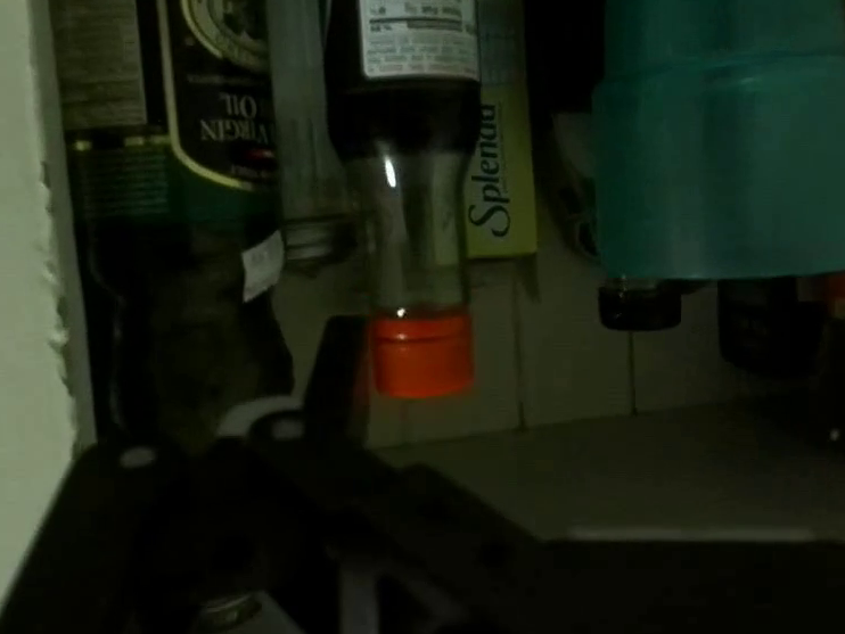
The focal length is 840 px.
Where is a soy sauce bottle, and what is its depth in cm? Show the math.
Location: (403, 72)
Opposite edges: (330, 122), (480, 111)
Size in the image = √((480 − 330)² + (122 − 111)²) = 150 px
Physical size ≈ 4.4 cm
Distance = focal length × physical size / size in the image = 840 × 4.4 / 150 = 24.6 cm
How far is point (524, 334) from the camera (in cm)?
58.3
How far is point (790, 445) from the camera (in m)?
0.54
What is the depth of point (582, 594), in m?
0.08
